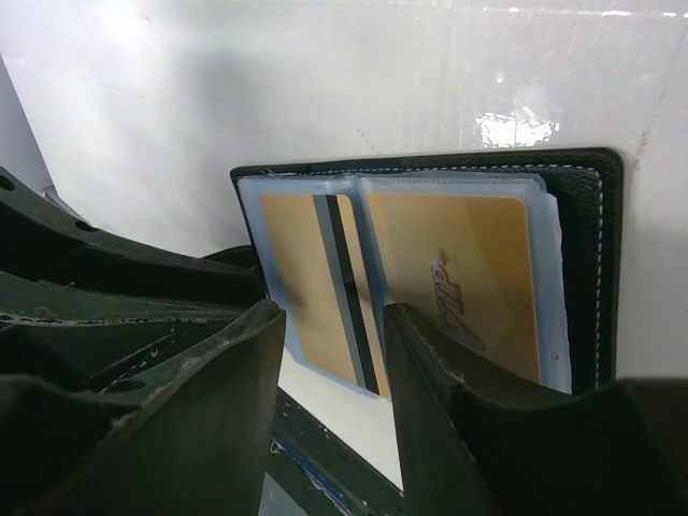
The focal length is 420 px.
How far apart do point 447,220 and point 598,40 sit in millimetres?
53

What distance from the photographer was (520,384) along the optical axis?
7.4 cm

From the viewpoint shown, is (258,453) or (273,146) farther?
(273,146)

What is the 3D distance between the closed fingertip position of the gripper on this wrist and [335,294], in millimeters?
22

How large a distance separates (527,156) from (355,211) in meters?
0.058

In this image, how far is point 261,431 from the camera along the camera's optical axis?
4.33 inches

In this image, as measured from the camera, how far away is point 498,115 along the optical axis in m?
0.107

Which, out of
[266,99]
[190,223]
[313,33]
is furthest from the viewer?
[190,223]

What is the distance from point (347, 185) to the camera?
0.143 meters

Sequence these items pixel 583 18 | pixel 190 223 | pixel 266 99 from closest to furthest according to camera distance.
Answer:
pixel 583 18, pixel 266 99, pixel 190 223

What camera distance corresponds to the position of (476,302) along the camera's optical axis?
4.87 inches

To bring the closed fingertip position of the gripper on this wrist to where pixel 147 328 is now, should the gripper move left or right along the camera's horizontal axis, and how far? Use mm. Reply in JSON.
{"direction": "left", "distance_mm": 69}

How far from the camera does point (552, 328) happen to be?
4.37 inches

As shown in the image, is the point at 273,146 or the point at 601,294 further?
the point at 273,146

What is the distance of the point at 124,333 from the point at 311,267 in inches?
2.92

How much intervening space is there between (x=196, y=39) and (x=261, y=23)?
50 mm

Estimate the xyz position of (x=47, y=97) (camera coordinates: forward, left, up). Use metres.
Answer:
(0.391, 0.275, 0.148)

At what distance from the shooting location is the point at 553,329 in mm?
111

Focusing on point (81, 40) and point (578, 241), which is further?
point (81, 40)

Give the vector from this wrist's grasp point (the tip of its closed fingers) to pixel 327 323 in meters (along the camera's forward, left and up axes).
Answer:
(0.035, 0.004, -0.011)

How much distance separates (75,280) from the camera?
162 mm

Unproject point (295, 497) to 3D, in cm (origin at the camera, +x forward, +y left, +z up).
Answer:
(35.1, 3.9, -20.3)

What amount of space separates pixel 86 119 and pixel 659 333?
0.389 metres

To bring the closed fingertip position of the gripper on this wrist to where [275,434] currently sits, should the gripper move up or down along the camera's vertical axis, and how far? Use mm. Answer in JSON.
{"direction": "down", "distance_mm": 118}

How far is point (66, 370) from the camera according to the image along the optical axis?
0.490ft

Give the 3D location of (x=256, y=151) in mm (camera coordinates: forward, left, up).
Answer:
(188, 38, 46)

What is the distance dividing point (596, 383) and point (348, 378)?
0.342 feet
